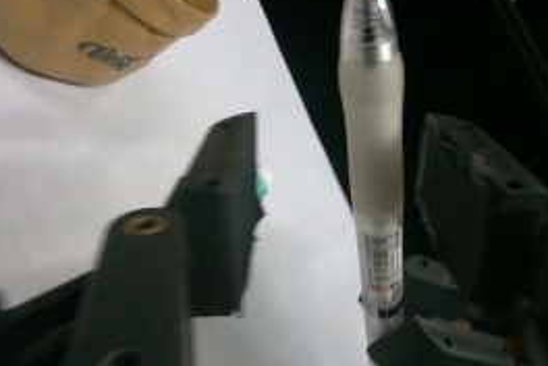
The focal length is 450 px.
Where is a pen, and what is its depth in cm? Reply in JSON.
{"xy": [370, 59], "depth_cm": 7.7}
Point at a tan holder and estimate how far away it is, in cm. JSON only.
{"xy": [73, 21], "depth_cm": 18.7}
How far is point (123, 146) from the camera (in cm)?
24.1
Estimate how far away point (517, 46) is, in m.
1.040
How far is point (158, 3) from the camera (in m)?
0.191
